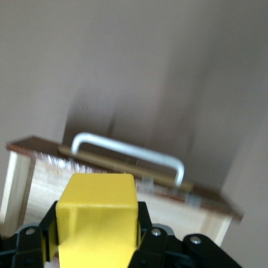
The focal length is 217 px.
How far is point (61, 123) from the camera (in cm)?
46.6
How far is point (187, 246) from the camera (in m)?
0.10
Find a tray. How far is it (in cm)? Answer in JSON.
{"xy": [19, 184], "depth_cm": 34.4}
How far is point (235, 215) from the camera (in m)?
0.28
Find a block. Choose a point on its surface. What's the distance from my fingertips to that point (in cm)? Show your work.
Where the fingertips would meet: at (101, 213), depth ≈ 16.4 cm
Block: at (97, 221), depth ≈ 13.3 cm
Ahead = object depth - fingertip depth = 13.3 - 16.4 = -3.1 cm
Right of the fingertips ≈ 0.0 cm
Down from the fingertips ≈ -0.6 cm
Total distance = sqrt(ahead^2 + right^2 + down^2) = sqrt((-3.1)^2 + 0.0^2 + (-0.6)^2) = 3.2 cm
